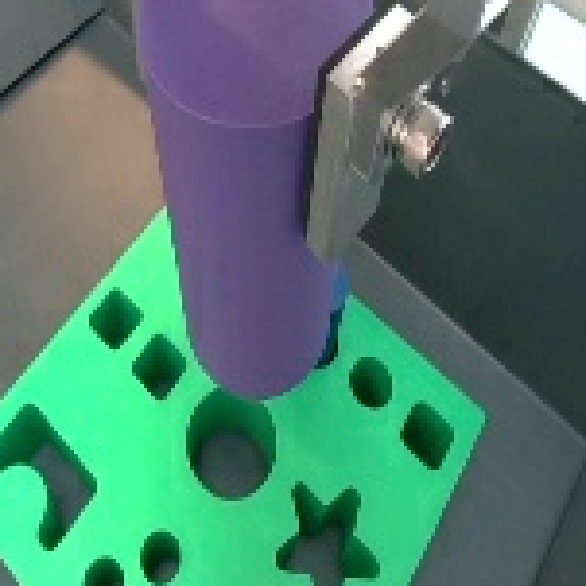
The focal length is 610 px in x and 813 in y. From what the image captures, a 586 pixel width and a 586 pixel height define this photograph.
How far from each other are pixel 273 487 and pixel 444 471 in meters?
0.10

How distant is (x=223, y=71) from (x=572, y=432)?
0.40 m

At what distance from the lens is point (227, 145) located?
116 millimetres

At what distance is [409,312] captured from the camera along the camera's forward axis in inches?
18.32

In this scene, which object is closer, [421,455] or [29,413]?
[29,413]

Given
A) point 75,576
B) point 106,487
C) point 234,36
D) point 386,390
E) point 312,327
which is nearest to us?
point 234,36

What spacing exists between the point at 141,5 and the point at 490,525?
0.36 meters

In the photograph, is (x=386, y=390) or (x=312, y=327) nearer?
(x=312, y=327)

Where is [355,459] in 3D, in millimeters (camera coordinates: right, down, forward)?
(35, 72, 362)

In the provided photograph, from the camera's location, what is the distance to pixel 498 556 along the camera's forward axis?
15.86 inches

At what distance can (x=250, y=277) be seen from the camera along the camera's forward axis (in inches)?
5.98

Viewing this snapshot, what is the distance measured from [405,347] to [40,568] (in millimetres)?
237

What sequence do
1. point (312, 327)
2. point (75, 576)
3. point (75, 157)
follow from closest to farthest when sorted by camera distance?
point (312, 327), point (75, 576), point (75, 157)

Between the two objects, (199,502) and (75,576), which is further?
(199,502)

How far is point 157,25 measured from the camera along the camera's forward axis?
12.1 centimetres

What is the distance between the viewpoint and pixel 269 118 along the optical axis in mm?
112

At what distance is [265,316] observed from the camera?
16.7 cm

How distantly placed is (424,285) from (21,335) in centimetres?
29.8

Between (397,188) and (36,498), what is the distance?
0.28m

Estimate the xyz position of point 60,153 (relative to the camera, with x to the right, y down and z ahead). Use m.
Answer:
(-0.194, -0.087, 0.483)

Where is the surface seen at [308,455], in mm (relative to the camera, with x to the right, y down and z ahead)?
(8, 71, 360)

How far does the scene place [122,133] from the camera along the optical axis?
49.9cm

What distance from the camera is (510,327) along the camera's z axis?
43.9 cm
